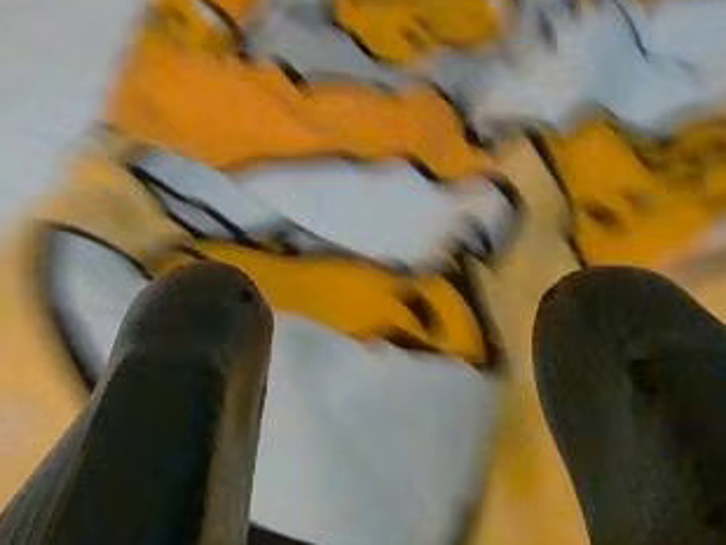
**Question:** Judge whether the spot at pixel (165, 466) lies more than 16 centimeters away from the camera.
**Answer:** No.

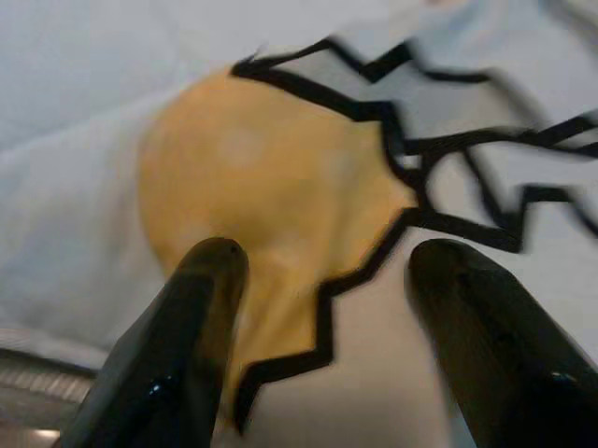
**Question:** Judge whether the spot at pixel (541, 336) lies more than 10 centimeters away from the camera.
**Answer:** No.

